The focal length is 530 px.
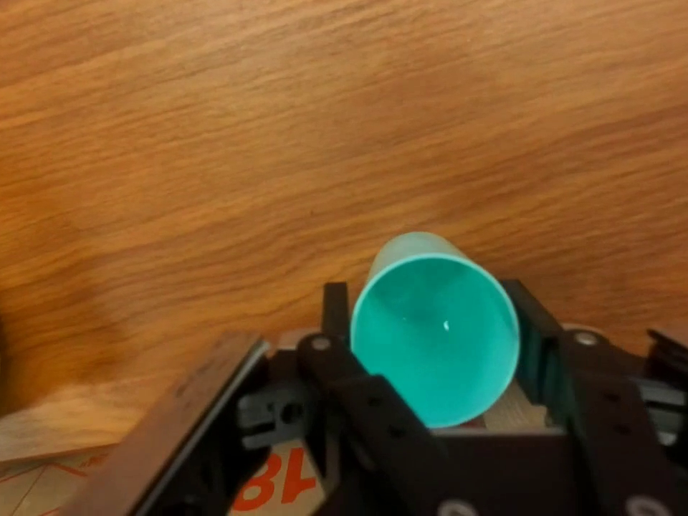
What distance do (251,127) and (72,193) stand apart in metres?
0.085

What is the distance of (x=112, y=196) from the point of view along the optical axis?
0.726 ft

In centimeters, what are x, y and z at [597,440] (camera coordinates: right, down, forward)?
(4.1, 3.0, 8.6)

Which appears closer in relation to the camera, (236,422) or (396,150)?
(236,422)

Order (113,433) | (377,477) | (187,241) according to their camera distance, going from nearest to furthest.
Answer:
1. (377,477)
2. (187,241)
3. (113,433)

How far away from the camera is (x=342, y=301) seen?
149mm

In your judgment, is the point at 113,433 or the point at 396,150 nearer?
the point at 396,150

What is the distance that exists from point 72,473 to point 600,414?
0.274 meters

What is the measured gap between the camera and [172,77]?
0.206 m

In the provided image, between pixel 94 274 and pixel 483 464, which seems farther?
pixel 94 274

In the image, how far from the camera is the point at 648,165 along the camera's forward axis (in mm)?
193

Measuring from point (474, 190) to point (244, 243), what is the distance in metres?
0.095

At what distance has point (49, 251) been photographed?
0.231 metres

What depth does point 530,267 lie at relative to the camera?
0.680 ft

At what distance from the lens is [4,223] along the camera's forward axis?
23.0 cm

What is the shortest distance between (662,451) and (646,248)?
0.451ft

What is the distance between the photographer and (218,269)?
0.734 ft

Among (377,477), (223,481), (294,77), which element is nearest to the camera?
(377,477)

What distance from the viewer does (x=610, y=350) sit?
124 millimetres

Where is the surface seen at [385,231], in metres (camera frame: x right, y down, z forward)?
(0.017, -0.010, 0.211)

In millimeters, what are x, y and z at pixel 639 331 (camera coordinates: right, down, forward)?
(116, 29, 208)

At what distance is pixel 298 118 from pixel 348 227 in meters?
0.047

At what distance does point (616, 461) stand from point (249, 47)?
0.593 ft
